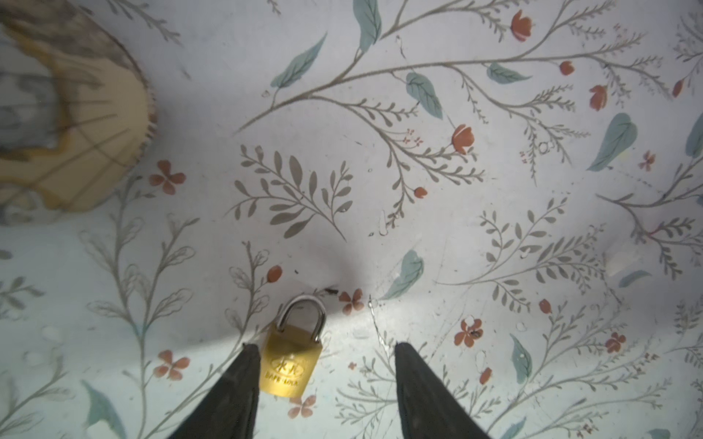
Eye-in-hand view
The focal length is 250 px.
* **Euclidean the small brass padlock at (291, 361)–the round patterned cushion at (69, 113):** 11 cm
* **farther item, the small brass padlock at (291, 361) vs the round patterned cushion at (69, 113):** the small brass padlock
